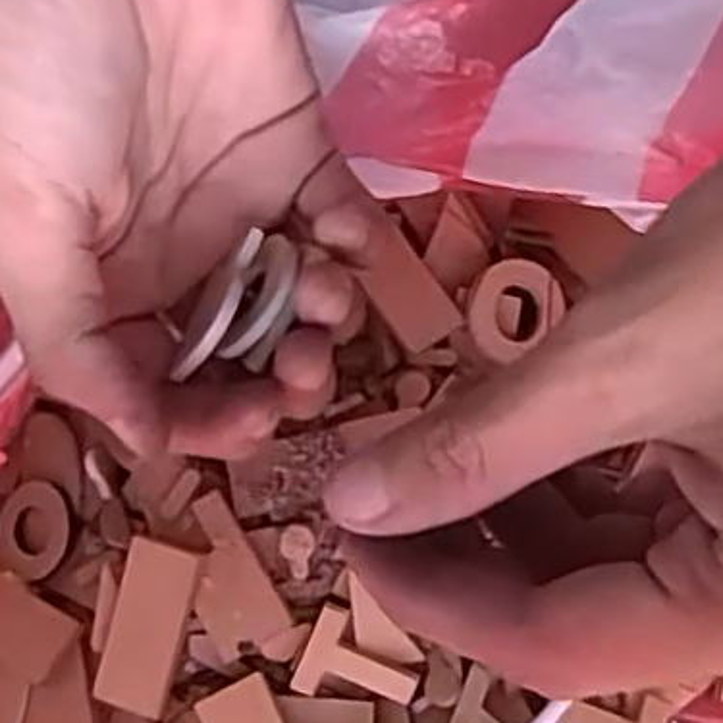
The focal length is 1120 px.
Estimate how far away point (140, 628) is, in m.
0.277
